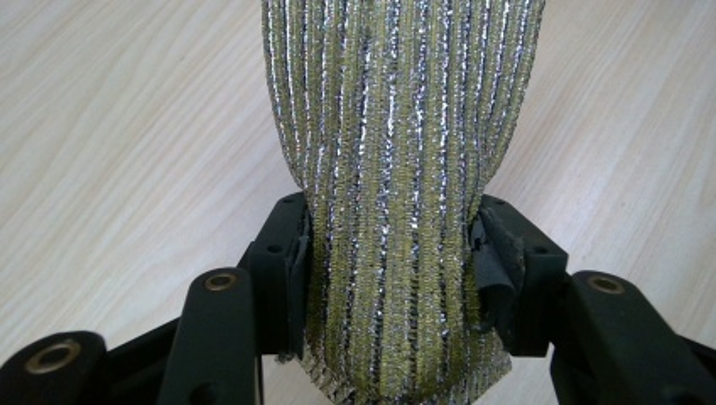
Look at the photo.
Tell me the distance from the viewpoint to the sponge at (397, 127).
A) 7.6 cm
B) 3.7 cm
A)
Which sits further from the lens, point (164, 48) or point (424, 124)?
A) point (424, 124)
B) point (164, 48)
B)
Report the point-to-point distance between the sponge at (397, 127) and point (602, 194).
A) 9.8 cm
B) 15.5 cm
C) 24.4 cm
B)
Is point (564, 129) more than 8.4 cm from where the picture was taken?
A) No
B) Yes
B)
Which object lies further away from the lens, point (602, 194) or point (578, 321)?
A) point (602, 194)
B) point (578, 321)
A)
